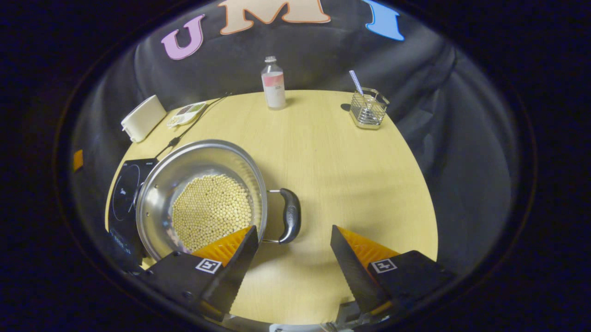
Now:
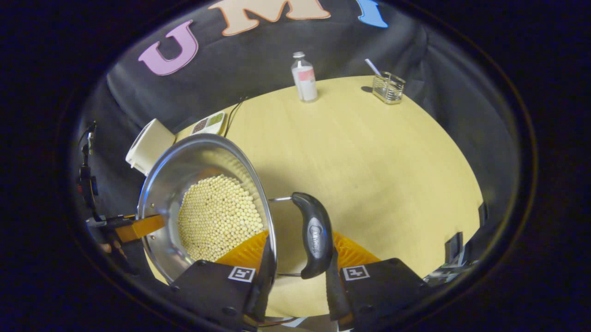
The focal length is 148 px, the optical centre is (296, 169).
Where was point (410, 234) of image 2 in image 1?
hidden
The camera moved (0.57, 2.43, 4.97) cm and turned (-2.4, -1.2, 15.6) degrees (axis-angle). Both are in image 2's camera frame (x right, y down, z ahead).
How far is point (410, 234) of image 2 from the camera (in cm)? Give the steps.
Match in image 1: hidden, so can't triangulate
Estimated depth ≈ 13.9 cm
